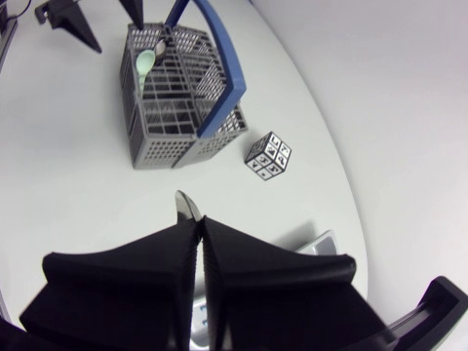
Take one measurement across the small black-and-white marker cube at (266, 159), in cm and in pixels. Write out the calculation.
Real size ≈ 8.4 cm
Edges: (255, 172), (283, 141)
Size in pixels = √((283 − 255)² + (172 − 141)²) = 42 px
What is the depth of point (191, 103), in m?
0.285
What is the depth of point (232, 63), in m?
0.201
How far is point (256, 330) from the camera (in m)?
0.031
